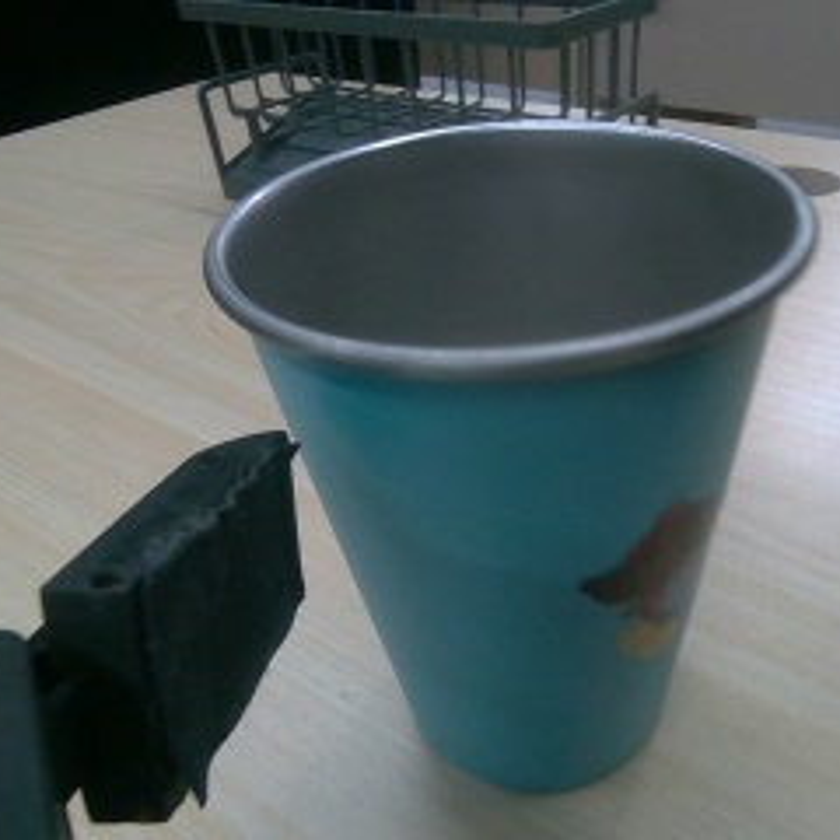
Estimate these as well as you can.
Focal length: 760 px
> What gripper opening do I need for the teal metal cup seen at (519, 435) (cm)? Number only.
7.0
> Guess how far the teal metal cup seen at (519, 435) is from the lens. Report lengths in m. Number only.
0.088
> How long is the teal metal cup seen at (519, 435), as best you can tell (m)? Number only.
0.100
